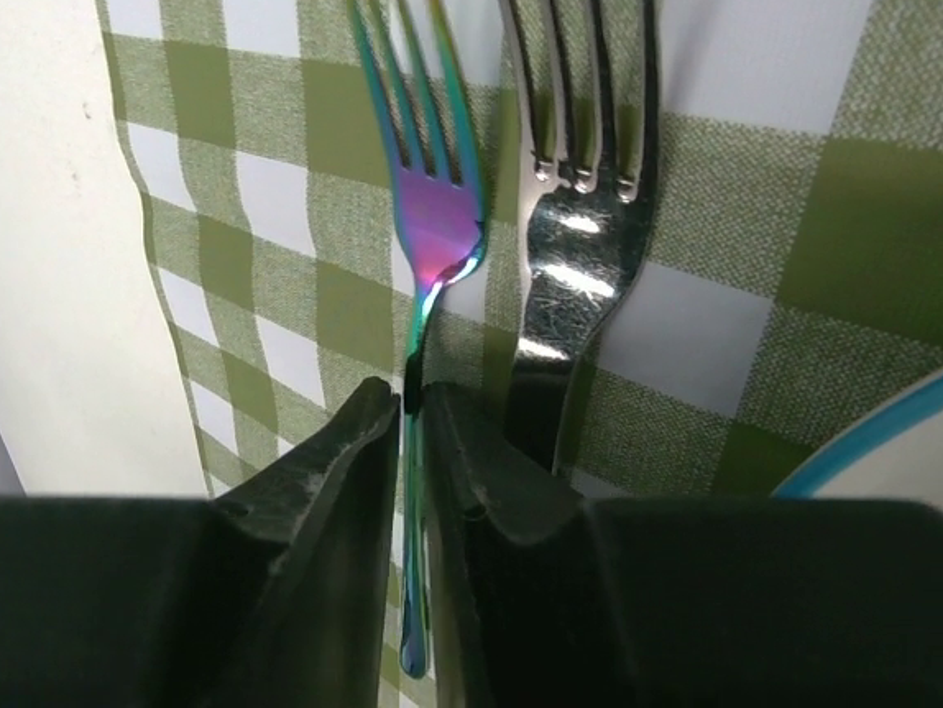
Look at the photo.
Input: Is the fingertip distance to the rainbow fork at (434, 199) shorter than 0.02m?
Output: no
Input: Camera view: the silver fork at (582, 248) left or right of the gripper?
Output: right
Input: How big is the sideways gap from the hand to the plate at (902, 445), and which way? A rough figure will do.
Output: right 0.06m
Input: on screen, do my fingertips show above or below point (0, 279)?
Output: below
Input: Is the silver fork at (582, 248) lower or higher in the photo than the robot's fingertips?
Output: higher
